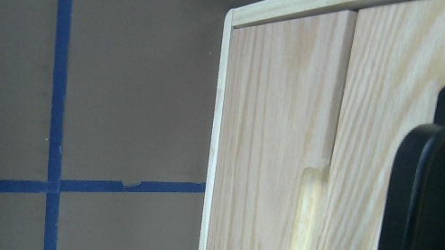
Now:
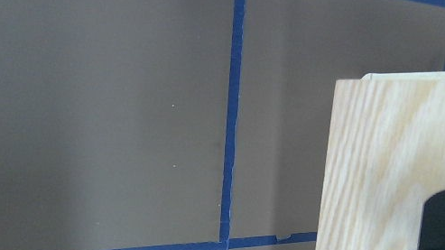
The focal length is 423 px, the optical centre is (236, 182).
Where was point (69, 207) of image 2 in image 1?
out of view
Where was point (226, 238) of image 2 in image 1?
[56, 179]
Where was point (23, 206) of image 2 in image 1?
out of view
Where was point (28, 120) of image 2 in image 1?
out of view
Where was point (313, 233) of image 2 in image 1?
[168, 184]
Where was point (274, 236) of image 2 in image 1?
[120, 182]
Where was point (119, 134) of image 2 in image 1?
out of view
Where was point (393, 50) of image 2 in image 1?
out of view
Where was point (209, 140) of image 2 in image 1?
[32, 61]
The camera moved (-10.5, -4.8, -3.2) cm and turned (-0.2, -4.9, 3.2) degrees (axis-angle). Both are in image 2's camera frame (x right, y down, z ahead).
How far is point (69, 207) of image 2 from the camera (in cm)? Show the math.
Match in image 1: out of view, so can't triangulate
Depth by eye ≈ 32.2 cm
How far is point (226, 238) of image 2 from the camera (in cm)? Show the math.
Match in image 1: (56, 179)
Lens distortion: small
Without the rotation = (56, 179) rotated by (0.2, 4.9, -3.2) degrees = (97, 186)
Disparity in x = 97 - 226 = -129 px
Pixels from centre = 97 - 236 = -139 px
Depth = (focal length · move right - pixels from centre · move ahead) / disparity = (423 · (-10.5) - (-139) · (-3.2)) / (-129) = (-4441.5 - 444.8) / (-129) = -4886.3 / (-129) = 37.9 cm
